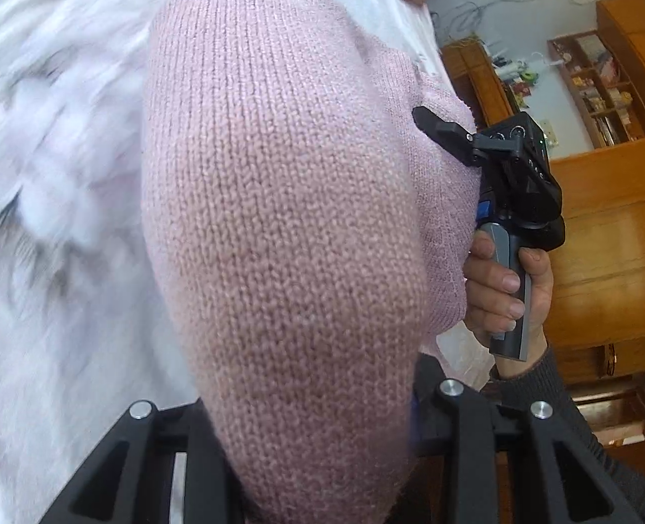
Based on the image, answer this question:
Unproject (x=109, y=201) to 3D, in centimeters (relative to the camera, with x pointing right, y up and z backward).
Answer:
(-9.0, 2.5, -10.5)

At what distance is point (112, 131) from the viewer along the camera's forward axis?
0.107 meters

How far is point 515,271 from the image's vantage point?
20.4 cm

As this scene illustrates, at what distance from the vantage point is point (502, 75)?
5.507 ft

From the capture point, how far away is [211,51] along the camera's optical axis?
0.211 ft

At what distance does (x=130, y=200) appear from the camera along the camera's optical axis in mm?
113

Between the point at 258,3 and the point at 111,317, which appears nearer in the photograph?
the point at 258,3

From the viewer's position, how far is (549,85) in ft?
5.888

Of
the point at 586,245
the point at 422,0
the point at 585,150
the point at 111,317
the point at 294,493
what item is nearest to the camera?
the point at 294,493

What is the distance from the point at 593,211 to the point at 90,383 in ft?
6.719

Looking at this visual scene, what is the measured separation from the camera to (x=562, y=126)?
1.768 meters

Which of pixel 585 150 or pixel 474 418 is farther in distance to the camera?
pixel 585 150

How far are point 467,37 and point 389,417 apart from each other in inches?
105.48

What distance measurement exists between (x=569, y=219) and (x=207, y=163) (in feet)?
6.461

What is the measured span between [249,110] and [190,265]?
0.121 ft

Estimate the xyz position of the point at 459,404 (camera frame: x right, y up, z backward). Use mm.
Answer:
(36, -38, -69)

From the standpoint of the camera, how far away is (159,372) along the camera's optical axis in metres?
0.108

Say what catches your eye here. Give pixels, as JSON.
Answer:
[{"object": "bed", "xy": [37, 78]}]
